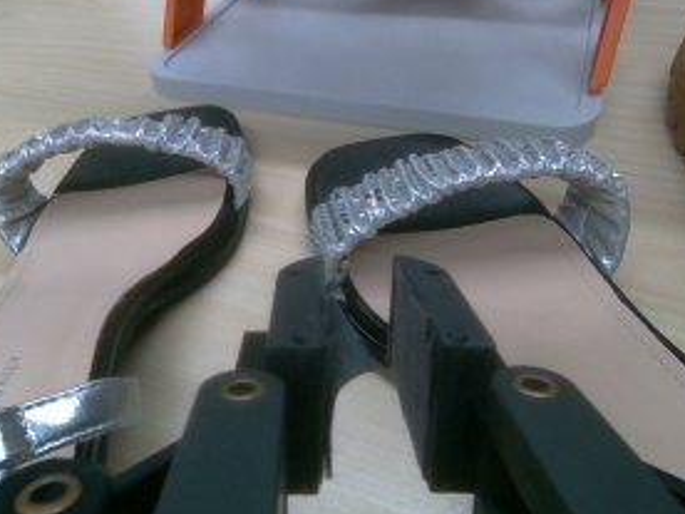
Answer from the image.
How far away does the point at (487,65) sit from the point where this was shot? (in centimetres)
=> Roughly 28.1 cm from the viewpoint.
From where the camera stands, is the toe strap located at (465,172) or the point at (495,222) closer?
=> The toe strap located at (465,172) is closest.
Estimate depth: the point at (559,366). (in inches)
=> Somewhere near 5.1 in.
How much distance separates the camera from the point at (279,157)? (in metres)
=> 0.254 m, roughly.
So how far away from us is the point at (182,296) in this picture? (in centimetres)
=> Estimated at 19.4 cm.
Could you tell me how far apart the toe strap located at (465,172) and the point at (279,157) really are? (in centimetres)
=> They're about 11.4 cm apart.
